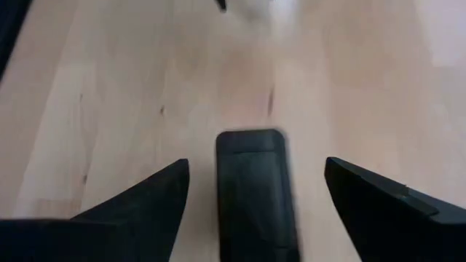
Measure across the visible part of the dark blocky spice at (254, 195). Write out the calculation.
Real size ≈ 2.8 cm
Edges: (218, 198), (291, 194)
Size in the image = √((291 - 218)² + (198 - 194)²) = 73 px
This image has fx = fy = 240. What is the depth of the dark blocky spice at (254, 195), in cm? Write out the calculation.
Distance = focal length × real size / size in the image = 240 × 2.8 / 73 = 9.2 cm
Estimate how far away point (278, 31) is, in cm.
21.3
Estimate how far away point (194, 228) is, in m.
0.16
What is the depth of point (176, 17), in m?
0.22
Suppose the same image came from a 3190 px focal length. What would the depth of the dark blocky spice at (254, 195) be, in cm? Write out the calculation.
Distance = focal length × real size / size in the image = 3190 × 2.8 / 73 = 122.4 cm
